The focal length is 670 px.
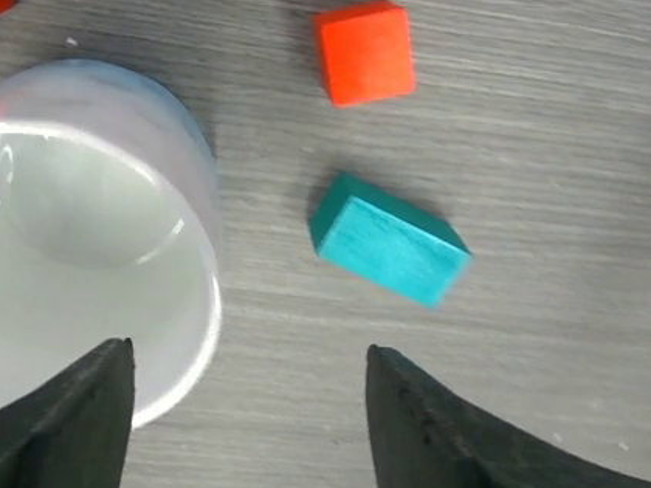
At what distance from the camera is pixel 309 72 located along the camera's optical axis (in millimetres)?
229

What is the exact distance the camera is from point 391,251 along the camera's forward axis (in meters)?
0.234

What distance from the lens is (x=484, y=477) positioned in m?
0.075

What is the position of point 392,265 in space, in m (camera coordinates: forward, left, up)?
(0.236, -0.023, -0.008)

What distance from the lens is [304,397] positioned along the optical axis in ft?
0.941

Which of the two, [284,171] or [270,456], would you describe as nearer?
[284,171]

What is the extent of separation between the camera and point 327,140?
23.9 centimetres

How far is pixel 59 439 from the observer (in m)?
0.089

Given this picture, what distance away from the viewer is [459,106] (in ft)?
0.792

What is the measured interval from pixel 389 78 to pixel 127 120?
0.085 metres

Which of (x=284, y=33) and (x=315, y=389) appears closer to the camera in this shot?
(x=284, y=33)

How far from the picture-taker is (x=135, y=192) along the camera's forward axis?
0.237m

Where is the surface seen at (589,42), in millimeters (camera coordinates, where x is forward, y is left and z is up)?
(238, -88, 68)

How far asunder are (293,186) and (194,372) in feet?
0.318

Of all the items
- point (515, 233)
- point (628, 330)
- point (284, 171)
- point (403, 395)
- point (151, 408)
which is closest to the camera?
point (403, 395)

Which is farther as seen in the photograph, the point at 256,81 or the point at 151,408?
the point at 256,81

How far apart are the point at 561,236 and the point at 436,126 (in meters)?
0.070

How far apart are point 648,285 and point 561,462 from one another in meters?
0.227

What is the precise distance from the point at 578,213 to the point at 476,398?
0.301ft

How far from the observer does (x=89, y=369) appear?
0.119m

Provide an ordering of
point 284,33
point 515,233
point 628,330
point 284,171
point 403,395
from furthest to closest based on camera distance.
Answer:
point 628,330
point 515,233
point 284,171
point 284,33
point 403,395

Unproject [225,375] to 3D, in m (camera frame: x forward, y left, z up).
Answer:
(0.277, 0.042, -0.055)

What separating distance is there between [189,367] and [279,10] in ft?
0.394
